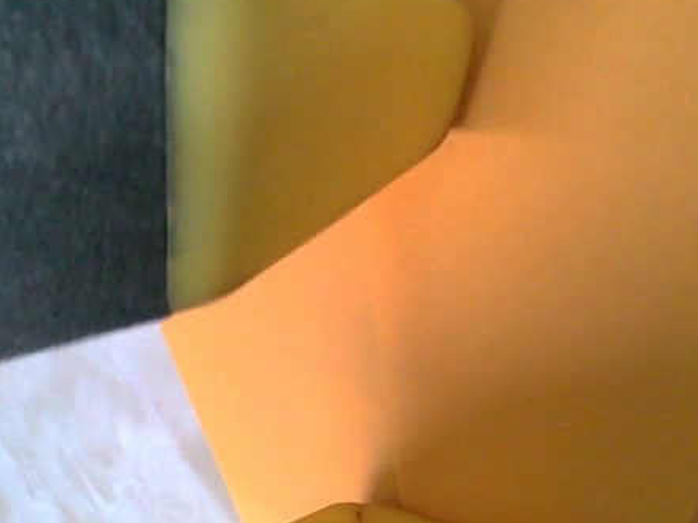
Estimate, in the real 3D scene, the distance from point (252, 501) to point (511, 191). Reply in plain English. I'd say 70 mm.
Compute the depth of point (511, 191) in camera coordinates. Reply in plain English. Estimated at 71 mm.
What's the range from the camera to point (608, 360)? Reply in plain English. 67 mm, roughly.
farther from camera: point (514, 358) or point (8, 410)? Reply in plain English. Point (8, 410).
